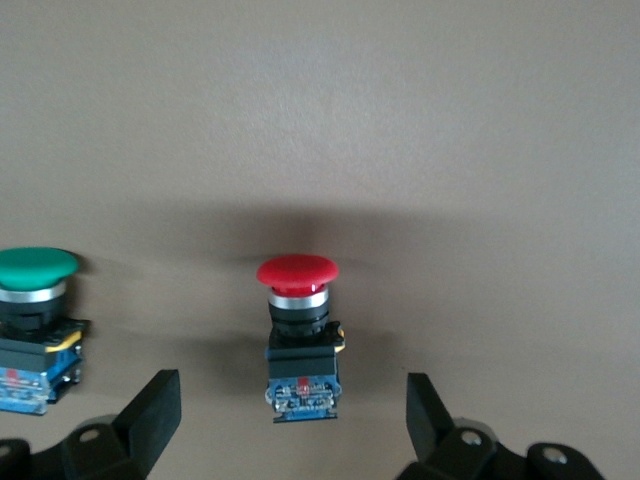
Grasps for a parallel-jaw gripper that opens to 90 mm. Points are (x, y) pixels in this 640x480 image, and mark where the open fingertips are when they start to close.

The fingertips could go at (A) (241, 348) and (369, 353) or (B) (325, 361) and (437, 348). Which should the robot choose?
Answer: A

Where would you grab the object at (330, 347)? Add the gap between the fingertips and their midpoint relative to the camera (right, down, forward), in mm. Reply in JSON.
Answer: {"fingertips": [[249, 332], [362, 327]], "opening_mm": 59, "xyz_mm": [-9, 46, 202]}

